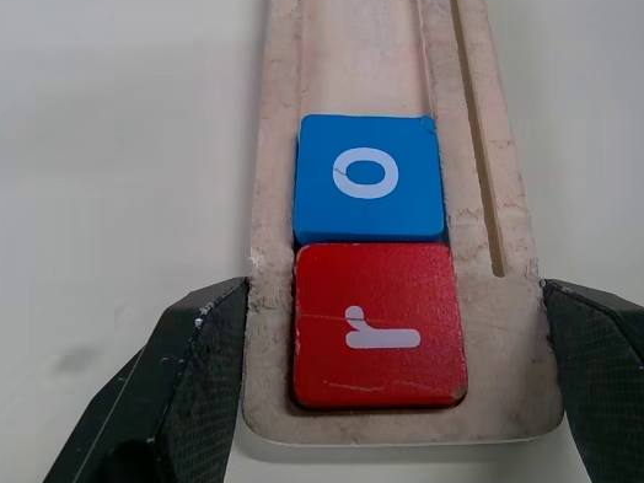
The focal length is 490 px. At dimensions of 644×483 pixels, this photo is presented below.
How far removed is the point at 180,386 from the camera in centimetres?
6.5

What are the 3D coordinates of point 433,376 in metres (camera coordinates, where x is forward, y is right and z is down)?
(0.088, 0.020, 0.025)

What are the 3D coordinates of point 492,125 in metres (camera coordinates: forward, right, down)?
(0.115, 0.041, -0.028)

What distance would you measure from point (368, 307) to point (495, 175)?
0.148ft

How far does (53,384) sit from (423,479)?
7.6 cm

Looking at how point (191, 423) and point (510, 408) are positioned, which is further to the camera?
point (510, 408)

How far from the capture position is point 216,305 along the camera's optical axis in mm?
84

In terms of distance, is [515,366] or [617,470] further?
[515,366]

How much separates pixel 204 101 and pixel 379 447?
3.82 inches

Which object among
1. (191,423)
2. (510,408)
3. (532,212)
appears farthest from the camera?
(532,212)

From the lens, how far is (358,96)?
0.12 m

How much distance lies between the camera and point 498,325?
0.10m

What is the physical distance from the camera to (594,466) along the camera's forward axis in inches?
3.07

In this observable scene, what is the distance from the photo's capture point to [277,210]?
10.8 cm

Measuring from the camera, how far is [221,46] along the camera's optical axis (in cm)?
14.2

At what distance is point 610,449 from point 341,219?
6.2cm

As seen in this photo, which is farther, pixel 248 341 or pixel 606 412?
pixel 248 341

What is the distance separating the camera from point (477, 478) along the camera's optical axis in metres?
0.09

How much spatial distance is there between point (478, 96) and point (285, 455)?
0.309 ft

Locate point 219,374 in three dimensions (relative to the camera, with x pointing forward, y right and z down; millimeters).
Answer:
(81, -17, 22)

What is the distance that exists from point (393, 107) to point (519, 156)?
34mm

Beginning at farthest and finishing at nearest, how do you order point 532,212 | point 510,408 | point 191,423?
1. point 532,212
2. point 510,408
3. point 191,423

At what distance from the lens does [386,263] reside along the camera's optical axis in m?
0.10
